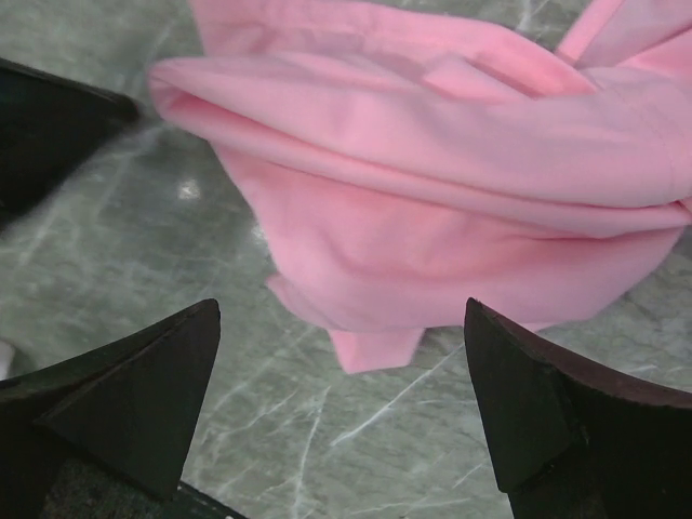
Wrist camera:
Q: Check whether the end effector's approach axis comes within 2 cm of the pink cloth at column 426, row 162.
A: No
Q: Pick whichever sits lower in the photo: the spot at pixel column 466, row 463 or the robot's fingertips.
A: The spot at pixel column 466, row 463
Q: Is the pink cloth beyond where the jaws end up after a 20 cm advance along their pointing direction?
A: No
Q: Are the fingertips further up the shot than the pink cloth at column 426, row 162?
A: No
